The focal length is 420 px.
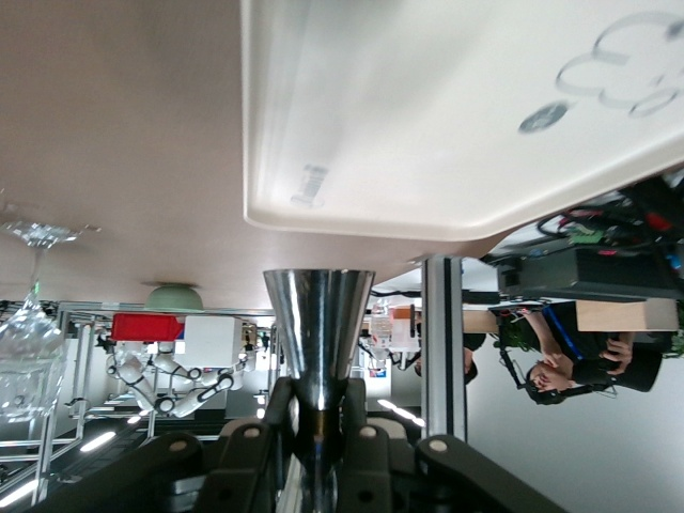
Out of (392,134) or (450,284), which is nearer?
(392,134)

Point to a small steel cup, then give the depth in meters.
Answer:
[317, 332], 0.131 meters

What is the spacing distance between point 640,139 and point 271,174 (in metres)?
0.214

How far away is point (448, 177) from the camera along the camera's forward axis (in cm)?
27.9

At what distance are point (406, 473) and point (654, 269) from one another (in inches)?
18.69

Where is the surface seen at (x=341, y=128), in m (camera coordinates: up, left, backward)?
(0.068, 0.002, -0.214)

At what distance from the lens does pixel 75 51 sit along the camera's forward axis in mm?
162

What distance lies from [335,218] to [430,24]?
0.791 ft

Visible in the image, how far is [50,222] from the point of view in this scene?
1.374ft

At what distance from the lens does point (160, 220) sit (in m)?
0.405

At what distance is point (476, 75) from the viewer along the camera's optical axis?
16.8 centimetres

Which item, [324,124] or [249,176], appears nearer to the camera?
[324,124]

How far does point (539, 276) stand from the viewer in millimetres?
481

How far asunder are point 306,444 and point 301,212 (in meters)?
0.248

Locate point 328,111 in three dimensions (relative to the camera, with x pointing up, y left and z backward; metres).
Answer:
(0.072, 0.008, -0.198)

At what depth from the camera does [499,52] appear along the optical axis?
0.507 feet

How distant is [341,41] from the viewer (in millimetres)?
150
